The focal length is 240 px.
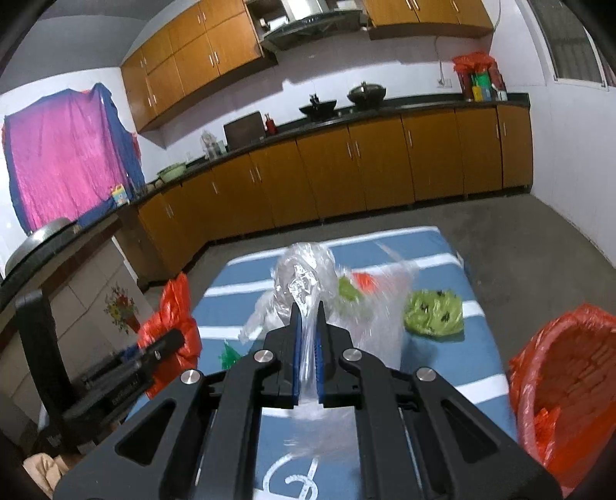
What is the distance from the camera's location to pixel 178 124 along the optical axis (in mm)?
2136

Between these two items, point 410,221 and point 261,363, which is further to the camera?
point 410,221

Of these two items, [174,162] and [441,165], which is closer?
[441,165]

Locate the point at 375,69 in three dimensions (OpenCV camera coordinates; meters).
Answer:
(0.594, -1.591, 1.575)

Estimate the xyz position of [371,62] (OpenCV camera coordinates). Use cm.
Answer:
(56.1, -164.9, 154.8)

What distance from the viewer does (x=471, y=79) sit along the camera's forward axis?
1272 mm

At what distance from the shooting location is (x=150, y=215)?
154.4 cm

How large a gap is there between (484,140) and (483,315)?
5.521 feet

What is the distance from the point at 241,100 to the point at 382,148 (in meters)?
1.464

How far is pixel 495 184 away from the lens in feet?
4.547

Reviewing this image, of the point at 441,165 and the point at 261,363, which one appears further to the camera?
the point at 441,165

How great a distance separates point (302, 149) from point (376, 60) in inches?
45.16

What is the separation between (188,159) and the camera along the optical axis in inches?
92.04

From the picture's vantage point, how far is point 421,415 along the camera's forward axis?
0.177 feet

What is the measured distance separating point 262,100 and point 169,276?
180.0 centimetres

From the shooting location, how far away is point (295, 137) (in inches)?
61.17

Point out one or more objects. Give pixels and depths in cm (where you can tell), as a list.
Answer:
- clear plastic bag (305, 277)
- green bag (432, 317): 28.5 cm
- small green scrap (230, 355): 29.3 cm
- red bin-lined basket (566, 381)

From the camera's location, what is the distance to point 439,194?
1559 mm
